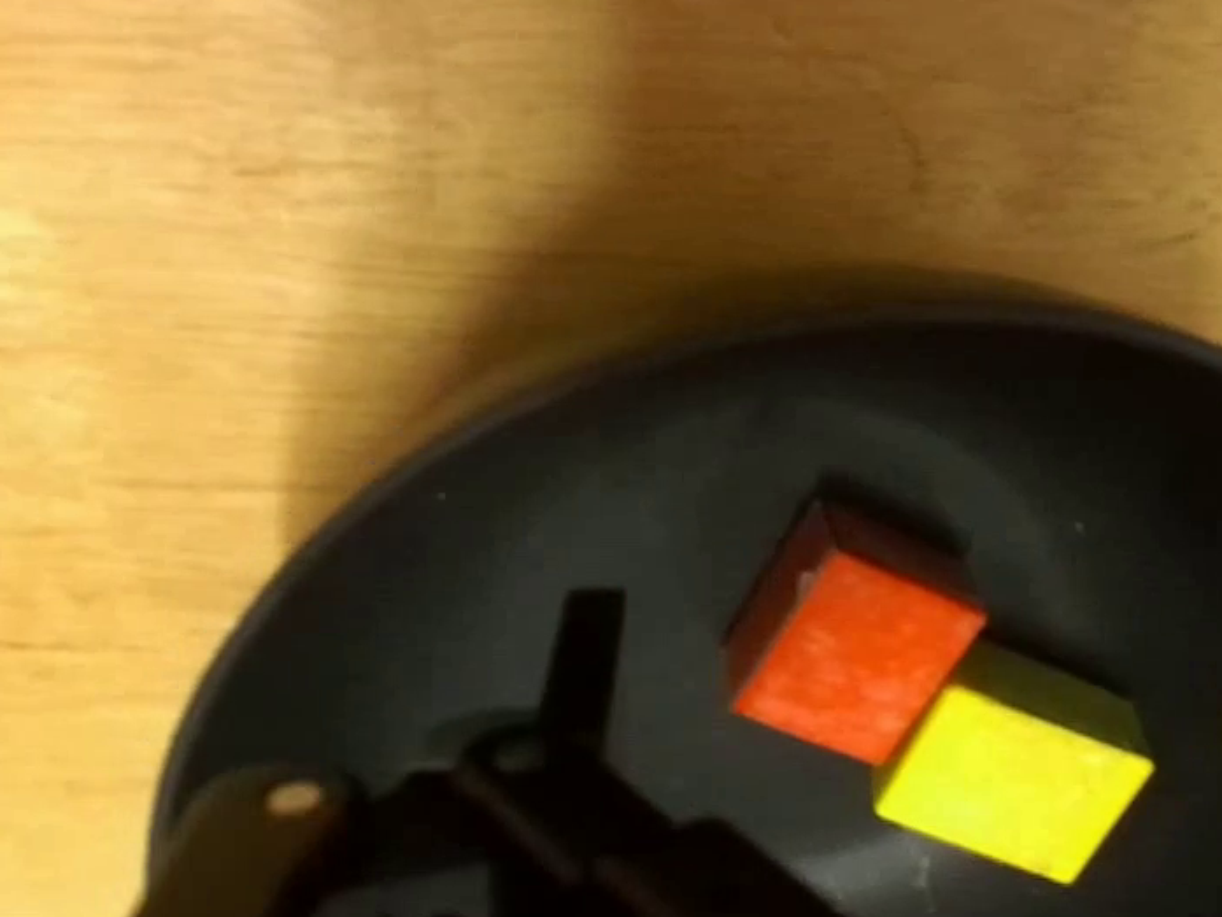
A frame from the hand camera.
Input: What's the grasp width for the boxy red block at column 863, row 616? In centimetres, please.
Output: 3.2 cm
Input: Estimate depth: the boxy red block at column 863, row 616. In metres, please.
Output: 0.188 m
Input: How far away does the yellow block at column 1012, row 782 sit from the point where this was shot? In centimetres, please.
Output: 20.4 cm
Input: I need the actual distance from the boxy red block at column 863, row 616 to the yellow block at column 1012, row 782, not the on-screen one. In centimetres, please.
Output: 4.1 cm
